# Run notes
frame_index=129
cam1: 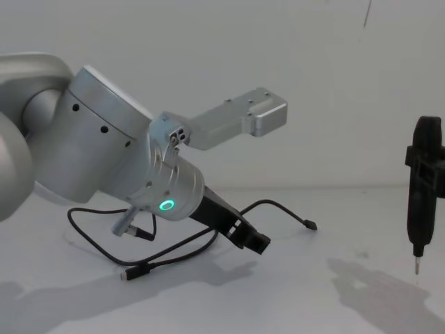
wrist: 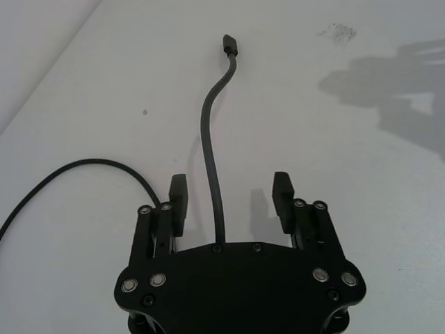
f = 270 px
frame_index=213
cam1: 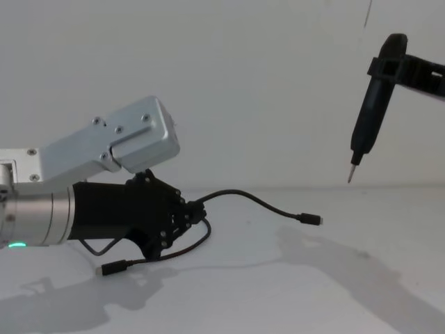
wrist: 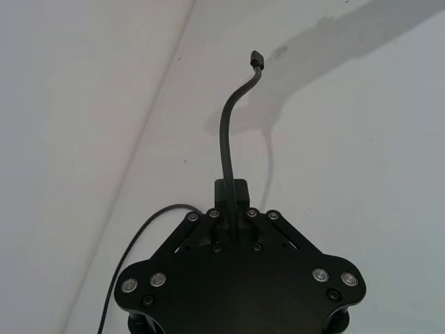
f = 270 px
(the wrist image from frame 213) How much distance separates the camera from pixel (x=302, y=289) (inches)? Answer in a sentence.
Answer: I'd say 3.8 inches.
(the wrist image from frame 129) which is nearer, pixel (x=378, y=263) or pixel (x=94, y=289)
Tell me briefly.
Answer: Going with pixel (x=378, y=263).
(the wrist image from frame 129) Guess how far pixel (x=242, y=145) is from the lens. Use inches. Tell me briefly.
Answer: 10.3 inches or so.
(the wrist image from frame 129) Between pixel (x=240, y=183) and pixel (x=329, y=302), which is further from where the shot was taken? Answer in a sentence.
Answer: That would be pixel (x=240, y=183).
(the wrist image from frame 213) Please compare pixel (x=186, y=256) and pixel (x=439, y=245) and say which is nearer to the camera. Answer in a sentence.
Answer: Pixel (x=186, y=256) sits closer.
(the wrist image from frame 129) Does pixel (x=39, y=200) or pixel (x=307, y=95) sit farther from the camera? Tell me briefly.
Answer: Looks like pixel (x=39, y=200).
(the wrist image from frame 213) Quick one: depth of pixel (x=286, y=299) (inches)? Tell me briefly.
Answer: Depth: 3.7 inches.
